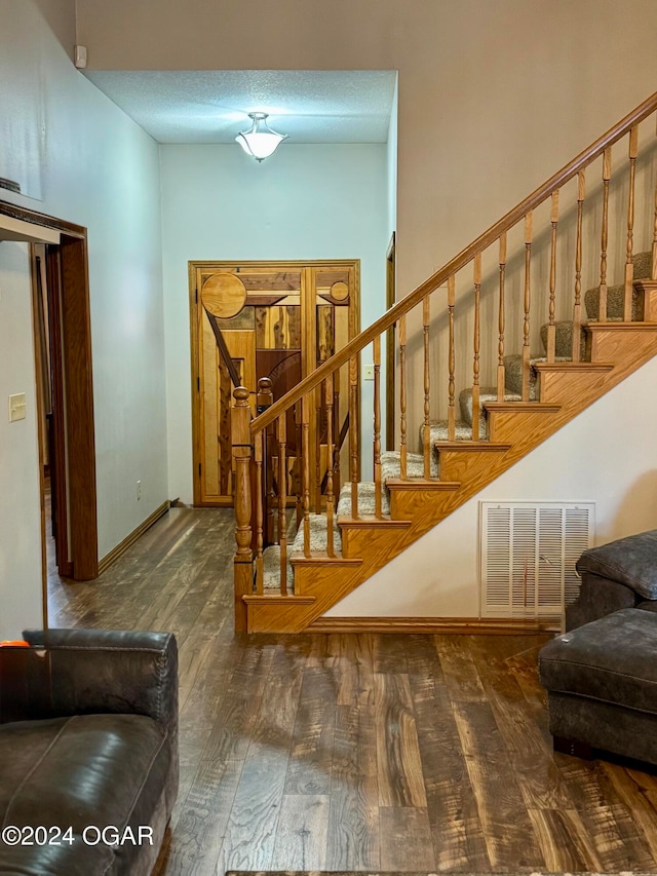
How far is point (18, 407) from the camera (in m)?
3.650
